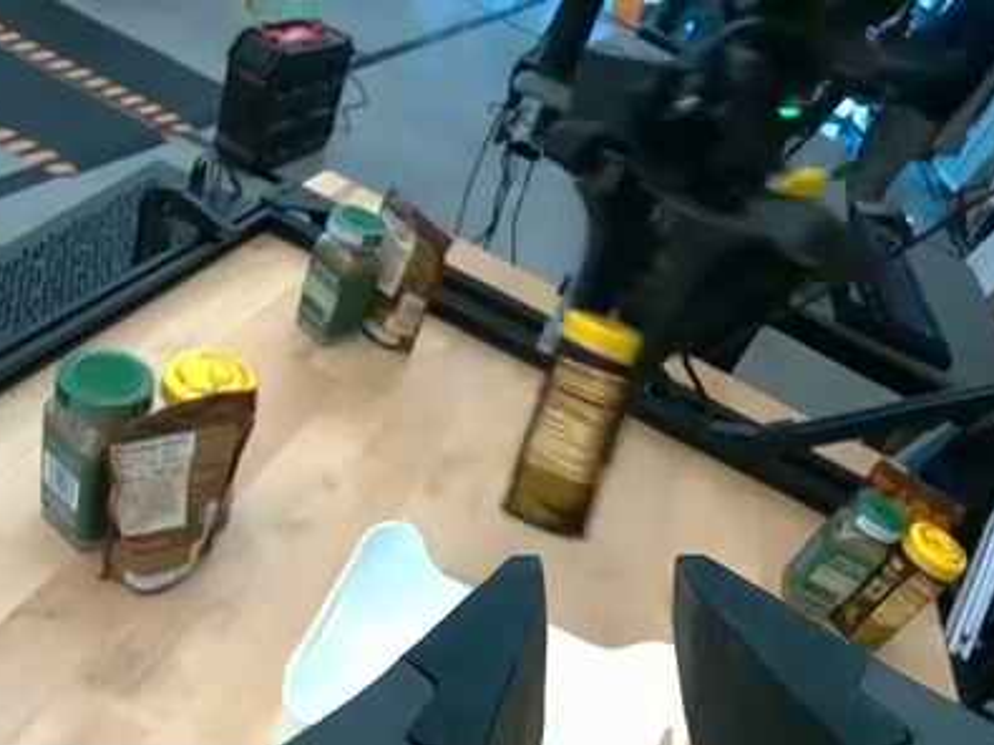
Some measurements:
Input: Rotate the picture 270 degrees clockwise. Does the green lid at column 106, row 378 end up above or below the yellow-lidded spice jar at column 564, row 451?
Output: below
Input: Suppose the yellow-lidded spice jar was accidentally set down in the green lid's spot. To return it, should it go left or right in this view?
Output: right
